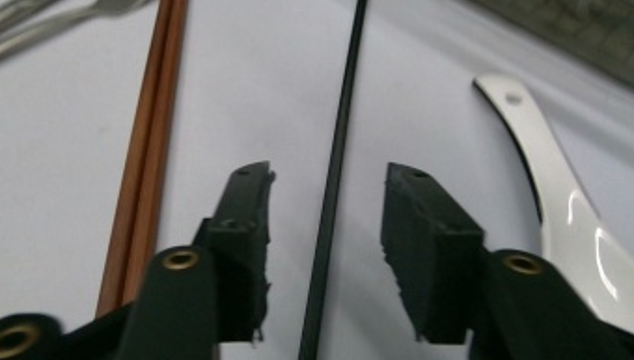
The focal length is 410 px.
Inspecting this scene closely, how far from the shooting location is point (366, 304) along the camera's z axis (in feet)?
0.433

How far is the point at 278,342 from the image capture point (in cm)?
12.8

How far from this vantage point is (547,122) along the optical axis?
152mm

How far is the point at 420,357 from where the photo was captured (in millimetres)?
125

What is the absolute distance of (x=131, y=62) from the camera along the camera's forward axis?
7.13 inches

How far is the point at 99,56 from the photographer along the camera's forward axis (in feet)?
0.602

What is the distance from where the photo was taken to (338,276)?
136mm

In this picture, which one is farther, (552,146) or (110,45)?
(110,45)

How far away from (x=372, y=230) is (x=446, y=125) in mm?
53

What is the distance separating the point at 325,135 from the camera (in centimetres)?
16.0

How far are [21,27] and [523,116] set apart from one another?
23.7cm

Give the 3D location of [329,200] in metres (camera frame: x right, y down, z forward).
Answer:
(0.004, 0.007, 0.147)

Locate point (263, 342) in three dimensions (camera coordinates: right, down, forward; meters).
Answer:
(-0.017, 0.051, 0.128)

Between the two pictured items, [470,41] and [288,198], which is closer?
[288,198]

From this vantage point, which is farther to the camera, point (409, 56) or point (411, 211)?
point (409, 56)

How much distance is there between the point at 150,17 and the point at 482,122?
16.2cm

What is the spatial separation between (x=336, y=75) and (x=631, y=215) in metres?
0.118

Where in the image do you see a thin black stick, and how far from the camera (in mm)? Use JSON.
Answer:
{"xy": [336, 172], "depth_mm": 152}

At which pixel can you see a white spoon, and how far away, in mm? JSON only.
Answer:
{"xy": [569, 211], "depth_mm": 138}
